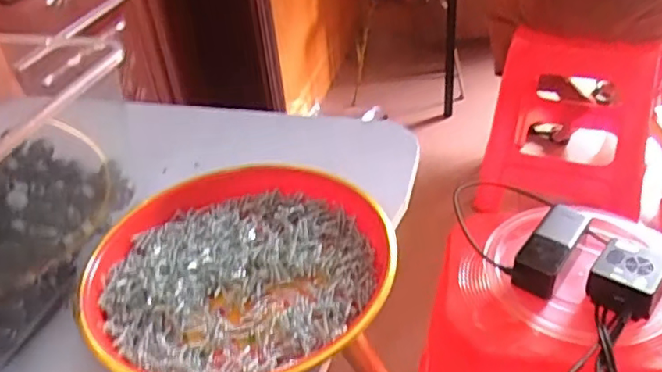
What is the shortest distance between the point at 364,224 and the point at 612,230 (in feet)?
1.588

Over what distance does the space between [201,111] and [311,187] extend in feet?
0.666

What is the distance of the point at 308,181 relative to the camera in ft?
1.678

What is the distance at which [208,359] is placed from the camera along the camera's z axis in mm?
387

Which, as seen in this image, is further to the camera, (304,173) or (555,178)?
(555,178)

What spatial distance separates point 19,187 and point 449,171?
1.395 m

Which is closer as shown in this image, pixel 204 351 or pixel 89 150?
pixel 204 351

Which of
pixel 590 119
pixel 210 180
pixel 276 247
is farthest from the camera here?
pixel 590 119

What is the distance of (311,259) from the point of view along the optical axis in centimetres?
44.9

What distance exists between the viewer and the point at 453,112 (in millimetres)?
2016

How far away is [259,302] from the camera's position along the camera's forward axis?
0.421 metres

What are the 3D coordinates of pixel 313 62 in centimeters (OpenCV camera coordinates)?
(-6.4, -45.9, 221.2)

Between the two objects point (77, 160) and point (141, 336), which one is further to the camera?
point (77, 160)

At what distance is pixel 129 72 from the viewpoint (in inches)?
50.82

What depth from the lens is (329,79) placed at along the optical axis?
2.269m

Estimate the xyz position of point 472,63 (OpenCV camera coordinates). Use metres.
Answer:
(0.498, -0.429, 2.060)

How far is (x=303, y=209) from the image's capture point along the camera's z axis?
0.484 meters

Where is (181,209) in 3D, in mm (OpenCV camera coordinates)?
(-125, 20, 504)

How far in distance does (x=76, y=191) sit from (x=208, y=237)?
0.361 feet

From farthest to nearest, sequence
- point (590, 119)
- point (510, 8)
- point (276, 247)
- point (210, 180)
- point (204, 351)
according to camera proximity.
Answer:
point (590, 119)
point (510, 8)
point (210, 180)
point (276, 247)
point (204, 351)

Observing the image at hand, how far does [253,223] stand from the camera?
1.579 ft

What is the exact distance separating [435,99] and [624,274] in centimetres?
141.2

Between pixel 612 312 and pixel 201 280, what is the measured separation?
48.5cm
